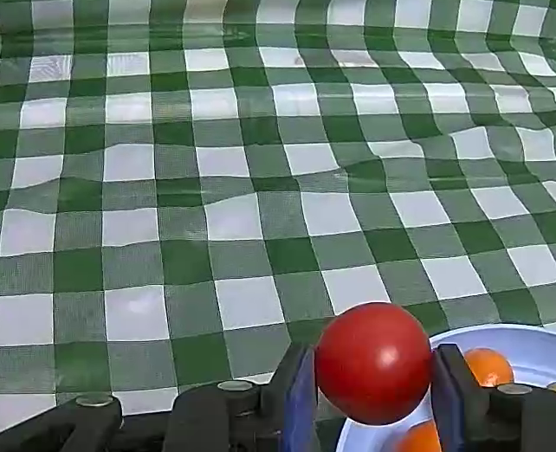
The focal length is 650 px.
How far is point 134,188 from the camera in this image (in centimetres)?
40.2

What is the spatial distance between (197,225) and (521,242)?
0.693ft

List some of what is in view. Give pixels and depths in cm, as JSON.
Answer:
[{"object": "smooth green checked cloth", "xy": [307, 16], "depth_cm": 53.2}, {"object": "red fruit", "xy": [374, 361], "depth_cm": 14.3}, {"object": "blue plate", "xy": [533, 348], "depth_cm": 32.7}]

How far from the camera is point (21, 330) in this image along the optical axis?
320mm

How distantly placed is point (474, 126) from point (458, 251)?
13.7cm

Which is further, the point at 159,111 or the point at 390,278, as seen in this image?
the point at 159,111

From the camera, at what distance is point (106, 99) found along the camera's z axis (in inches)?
18.06

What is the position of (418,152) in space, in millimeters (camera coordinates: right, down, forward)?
(102, -53, 459)

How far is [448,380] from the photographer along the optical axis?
12.4 cm

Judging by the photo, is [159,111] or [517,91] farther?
[517,91]

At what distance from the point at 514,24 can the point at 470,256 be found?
306mm

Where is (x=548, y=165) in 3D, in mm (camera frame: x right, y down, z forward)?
(209, -47, 468)

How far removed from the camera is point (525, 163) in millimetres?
466

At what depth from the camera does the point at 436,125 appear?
18.97 inches

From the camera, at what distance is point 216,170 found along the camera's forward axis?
1.394 feet

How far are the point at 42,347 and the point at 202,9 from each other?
0.31 m

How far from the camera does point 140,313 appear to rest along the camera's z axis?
0.34 meters

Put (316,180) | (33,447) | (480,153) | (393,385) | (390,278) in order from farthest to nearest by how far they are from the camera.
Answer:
(480,153) → (316,180) → (390,278) → (393,385) → (33,447)
